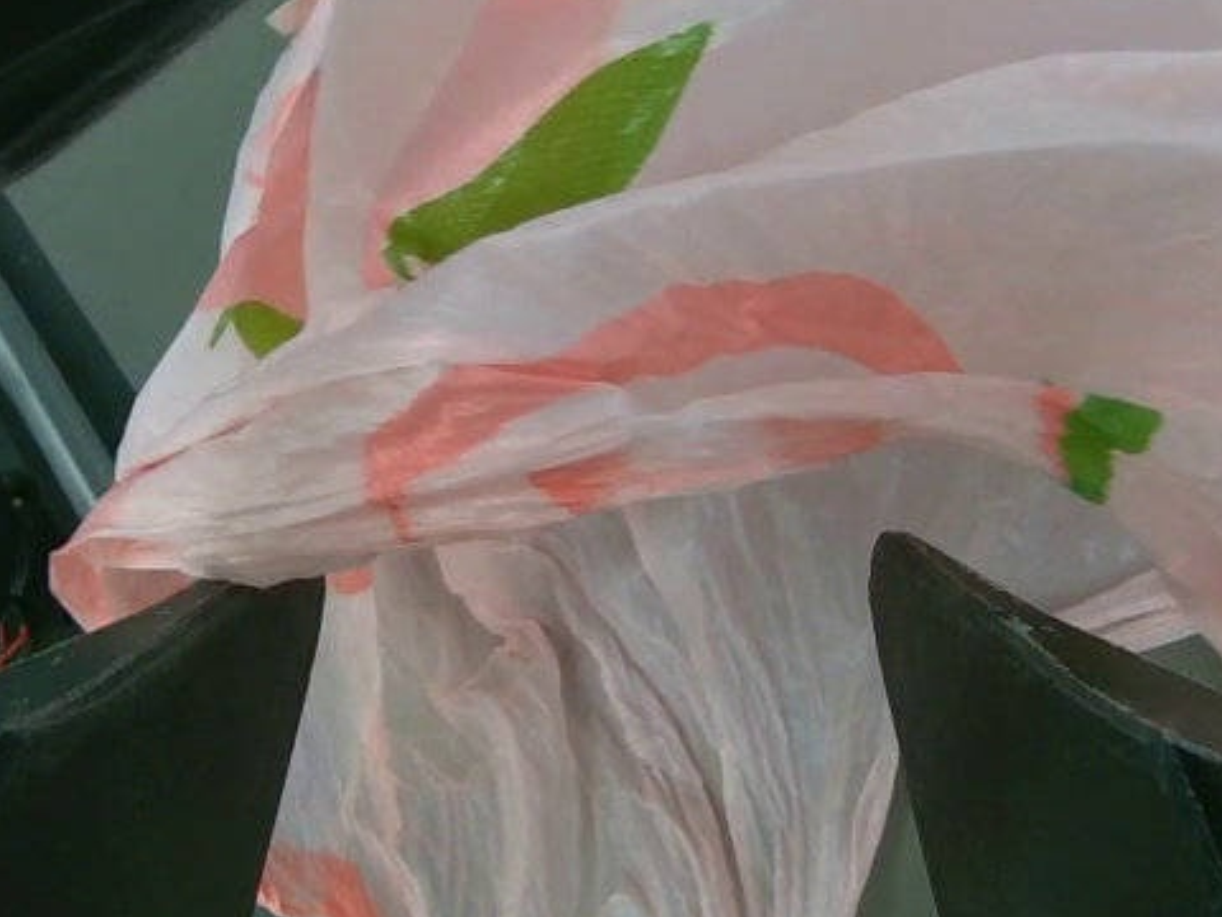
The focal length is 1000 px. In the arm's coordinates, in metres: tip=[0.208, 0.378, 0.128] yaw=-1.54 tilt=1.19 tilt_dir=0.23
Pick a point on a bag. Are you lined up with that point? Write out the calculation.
Bag: pixel (670, 694)
Going straight down, the gripper lands at: (596, 556)
Error right in the image ≈ -0.026 m (measured parallel to the ground, though from here the point appears right of the landing spot)
Error up in the image ≈ -0.019 m
Image right, in the arm's axes = (cos(yaw), sin(yaw)) = (cos(-1.54), sin(-1.54)) = (0.031, -1.000)
Image up, in the arm's axes = (-sin(yaw), cos(yaw)) = (1.000, 0.031)
Move = error right * image right + error up * image up = -0.026 * (0.031, -1.000) + (-0.019) * (1.000, 0.031) = (-0.020, 0.025) m
Target = tip + move = (0.208, 0.378) + (-0.020, 0.025) = (0.188, 0.403) m
Distance to move = sqrt((-0.020)^2 + 0.025^2) = 0.032 m
Lined up (within 0.02 m)? 0.032 >= 0.02, so no
